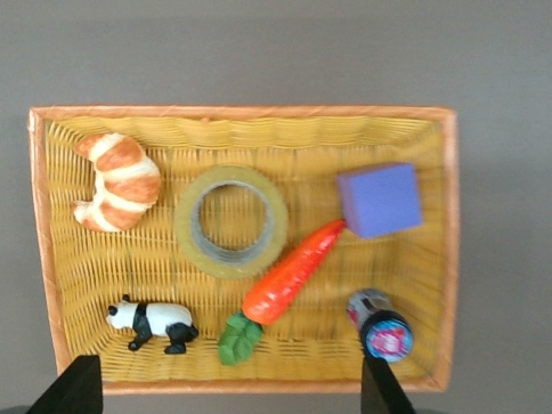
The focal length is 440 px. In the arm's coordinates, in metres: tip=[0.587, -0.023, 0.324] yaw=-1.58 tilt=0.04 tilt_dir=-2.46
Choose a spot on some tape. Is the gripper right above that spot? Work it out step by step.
Tape: pixel (224, 262)
Going straight down, the gripper lands at: (242, 238)
Offset right in the picture: about -0.018 m
Offset up in the picture: about -0.015 m
Picture right, in the arm's axes = (cos(yaw), sin(yaw)) = (cos(-1.58), sin(-1.58)) = (-0.009, -1.000)
Picture up, in the arm's axes = (-sin(yaw), cos(yaw)) = (1.000, -0.009)
Move = offset right * picture right + offset up * picture up = -0.018 * (-0.009, -1.000) + (-0.015) * (1.000, -0.009) = (-0.015, 0.018) m
New position = tip + move = (0.587, -0.023) + (-0.015, 0.018) = (0.572, -0.005) m
Length of the move = sqrt((-0.015)^2 + 0.018^2) = 0.023 m
Lined up (within 0.02 m)? 0.023 >= 0.02, so no
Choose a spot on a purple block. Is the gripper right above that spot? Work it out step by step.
Purple block: pixel (381, 199)
Going straight down, the gripper lands at: (242, 238)
Offset right in the picture: about 0.133 m
Offset up in the picture: about 0.046 m
Picture right, in the arm's axes = (cos(yaw), sin(yaw)) = (cos(-1.58), sin(-1.58)) = (-0.009, -1.000)
Picture up, in the arm's axes = (-sin(yaw), cos(yaw)) = (1.000, -0.009)
Move = offset right * picture right + offset up * picture up = 0.133 * (-0.009, -1.000) + 0.046 * (1.000, -0.009) = (0.045, -0.133) m
New position = tip + move = (0.587, -0.023) + (0.045, -0.133) = (0.632, -0.156) m
Length of the move = sqrt(0.045^2 + (-0.133)^2) = 0.140 m
Lined up (within 0.02 m)? 0.140 >= 0.02, so no
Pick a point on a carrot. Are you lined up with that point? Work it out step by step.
Carrot: pixel (269, 299)
Going straight down, the gripper lands at: (242, 238)
Offset right in the picture: about 0.027 m
Offset up in the picture: about -0.058 m
Picture right, in the arm's axes = (cos(yaw), sin(yaw)) = (cos(-1.58), sin(-1.58)) = (-0.009, -1.000)
Picture up, in the arm's axes = (-sin(yaw), cos(yaw)) = (1.000, -0.009)
Move = offset right * picture right + offset up * picture up = 0.027 * (-0.009, -1.000) + (-0.058) * (1.000, -0.009) = (-0.058, -0.026) m
New position = tip + move = (0.587, -0.023) + (-0.058, -0.026) = (0.529, -0.049) m
Length of the move = sqrt((-0.058)^2 + (-0.026)^2) = 0.064 m
Lined up (within 0.02 m)? 0.064 >= 0.02, so no
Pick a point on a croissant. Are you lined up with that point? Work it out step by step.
Croissant: pixel (127, 177)
Going straight down, the gripper lands at: (242, 238)
Offset right in the picture: about -0.108 m
Offset up in the picture: about 0.071 m
Picture right, in the arm's axes = (cos(yaw), sin(yaw)) = (cos(-1.58), sin(-1.58)) = (-0.009, -1.000)
Picture up, in the arm's axes = (-sin(yaw), cos(yaw)) = (1.000, -0.009)
Move = offset right * picture right + offset up * picture up = -0.108 * (-0.009, -1.000) + 0.071 * (1.000, -0.009) = (0.072, 0.107) m
New position = tip + move = (0.587, -0.023) + (0.072, 0.107) = (0.659, 0.084) m
Length of the move = sqrt(0.072^2 + 0.107^2) = 0.129 m
Lined up (within 0.02 m)? 0.129 >= 0.02, so no
